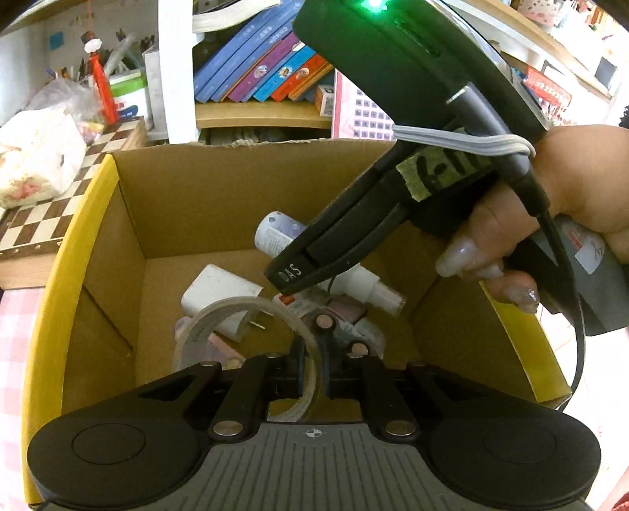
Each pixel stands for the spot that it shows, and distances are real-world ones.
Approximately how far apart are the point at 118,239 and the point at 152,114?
13.47 inches

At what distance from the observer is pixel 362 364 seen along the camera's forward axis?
0.305 ft

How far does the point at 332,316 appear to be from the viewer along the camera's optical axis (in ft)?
0.64

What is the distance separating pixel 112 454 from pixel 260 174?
0.20 meters

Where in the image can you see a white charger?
[220,291]

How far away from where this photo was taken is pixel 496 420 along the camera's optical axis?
0.182 feet

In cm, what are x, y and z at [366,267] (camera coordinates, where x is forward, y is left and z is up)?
(28.1, -5.0, 0.4)

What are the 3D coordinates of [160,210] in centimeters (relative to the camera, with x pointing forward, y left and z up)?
(20.8, 12.3, 4.9)

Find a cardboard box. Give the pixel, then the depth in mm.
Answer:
(236, 189), 214 mm

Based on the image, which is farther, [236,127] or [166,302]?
[236,127]

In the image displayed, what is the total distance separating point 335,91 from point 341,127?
5.6cm

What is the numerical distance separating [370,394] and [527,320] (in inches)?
4.49

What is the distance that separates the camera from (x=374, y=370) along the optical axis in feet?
0.28

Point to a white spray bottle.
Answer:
[370,287]

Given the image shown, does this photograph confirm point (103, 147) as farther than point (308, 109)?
No

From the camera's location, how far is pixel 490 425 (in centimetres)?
5.4

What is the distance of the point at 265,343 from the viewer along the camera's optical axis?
0.22 m

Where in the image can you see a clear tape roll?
(236, 305)

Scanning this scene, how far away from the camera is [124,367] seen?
166mm

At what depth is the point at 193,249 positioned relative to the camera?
9.95 inches

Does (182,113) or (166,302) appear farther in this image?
(182,113)
